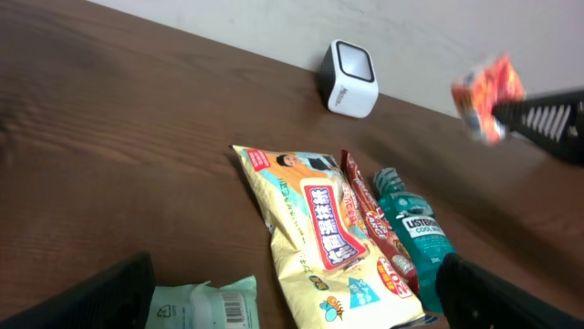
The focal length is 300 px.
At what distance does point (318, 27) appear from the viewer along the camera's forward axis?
0.567 m

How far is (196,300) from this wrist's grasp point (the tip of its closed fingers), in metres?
0.133

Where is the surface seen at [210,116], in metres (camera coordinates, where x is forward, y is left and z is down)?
(0.386, 0.109, -0.063)

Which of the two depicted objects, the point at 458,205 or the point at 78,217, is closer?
the point at 78,217

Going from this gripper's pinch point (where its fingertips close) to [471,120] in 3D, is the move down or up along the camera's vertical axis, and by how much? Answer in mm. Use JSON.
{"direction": "up", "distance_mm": 79}

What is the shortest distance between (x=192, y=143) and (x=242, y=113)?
0.103 meters

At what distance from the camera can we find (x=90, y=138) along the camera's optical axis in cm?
29.1

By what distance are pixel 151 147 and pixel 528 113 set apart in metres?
0.374

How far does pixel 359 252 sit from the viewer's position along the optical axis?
26.9cm

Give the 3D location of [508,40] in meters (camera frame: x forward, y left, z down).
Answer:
(0.633, -0.464, -0.268)

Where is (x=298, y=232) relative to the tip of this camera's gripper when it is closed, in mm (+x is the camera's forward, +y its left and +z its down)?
(170, -5, 27)

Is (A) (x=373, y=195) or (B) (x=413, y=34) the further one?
(B) (x=413, y=34)

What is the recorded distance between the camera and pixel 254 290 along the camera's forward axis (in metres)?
0.236

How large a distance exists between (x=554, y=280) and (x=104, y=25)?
753 mm

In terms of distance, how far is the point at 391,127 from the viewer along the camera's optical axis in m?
0.569

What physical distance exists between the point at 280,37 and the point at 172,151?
357 millimetres

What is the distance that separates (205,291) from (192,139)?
0.620ft

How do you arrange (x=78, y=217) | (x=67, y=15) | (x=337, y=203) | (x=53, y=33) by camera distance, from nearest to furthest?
(x=78, y=217) < (x=337, y=203) < (x=53, y=33) < (x=67, y=15)

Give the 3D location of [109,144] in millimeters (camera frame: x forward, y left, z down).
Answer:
(294, 185, -20)

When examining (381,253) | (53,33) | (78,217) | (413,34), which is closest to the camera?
(78,217)

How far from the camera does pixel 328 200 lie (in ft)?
0.975

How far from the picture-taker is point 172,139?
0.332 meters

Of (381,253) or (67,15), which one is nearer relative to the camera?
(381,253)

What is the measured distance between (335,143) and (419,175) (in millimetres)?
150

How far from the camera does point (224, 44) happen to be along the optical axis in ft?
1.835

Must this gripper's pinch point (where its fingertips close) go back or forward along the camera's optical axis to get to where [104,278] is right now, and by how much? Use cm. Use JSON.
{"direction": "back", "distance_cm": 2.2}

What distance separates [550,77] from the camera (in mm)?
713
